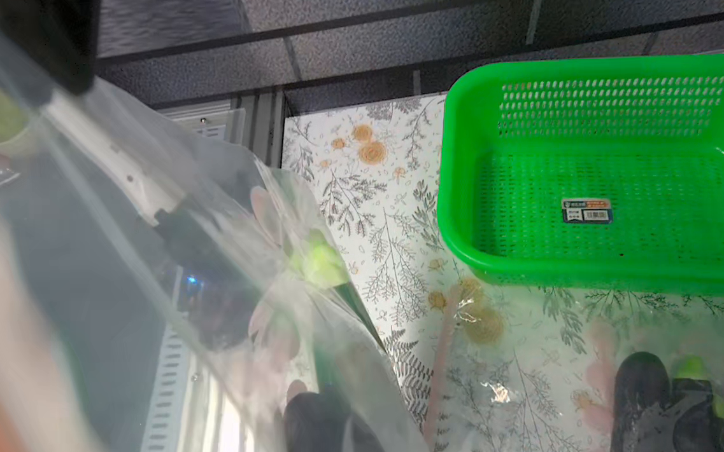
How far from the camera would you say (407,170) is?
0.60 metres

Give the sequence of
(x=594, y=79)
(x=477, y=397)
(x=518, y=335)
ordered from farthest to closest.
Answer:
1. (x=594, y=79)
2. (x=518, y=335)
3. (x=477, y=397)

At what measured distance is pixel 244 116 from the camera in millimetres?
704

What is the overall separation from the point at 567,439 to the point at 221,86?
26.08 inches

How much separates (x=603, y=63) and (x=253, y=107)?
492 mm

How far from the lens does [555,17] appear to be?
64.9 centimetres

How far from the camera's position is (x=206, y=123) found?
2.321 feet

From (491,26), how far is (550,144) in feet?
0.63

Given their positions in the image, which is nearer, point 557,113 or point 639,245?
point 639,245

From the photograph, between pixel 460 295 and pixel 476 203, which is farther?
pixel 476 203

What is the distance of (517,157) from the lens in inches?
22.89

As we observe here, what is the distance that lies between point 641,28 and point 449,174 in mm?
441

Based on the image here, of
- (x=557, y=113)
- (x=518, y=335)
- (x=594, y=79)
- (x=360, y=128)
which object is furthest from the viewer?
(x=360, y=128)

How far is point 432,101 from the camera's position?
2.168ft

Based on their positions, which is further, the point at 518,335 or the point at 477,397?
the point at 518,335

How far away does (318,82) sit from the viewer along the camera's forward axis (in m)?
0.71

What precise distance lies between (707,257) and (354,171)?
0.42m

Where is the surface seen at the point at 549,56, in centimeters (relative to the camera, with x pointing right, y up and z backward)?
(29.1, 24.0, -69.8)

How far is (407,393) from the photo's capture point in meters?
0.43

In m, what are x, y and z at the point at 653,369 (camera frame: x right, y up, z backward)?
(0.267, -0.124, -0.379)

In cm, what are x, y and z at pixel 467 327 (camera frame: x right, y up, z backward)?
(11.7, -10.7, -46.5)

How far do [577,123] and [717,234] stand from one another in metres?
0.20

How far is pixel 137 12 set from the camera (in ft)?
2.04
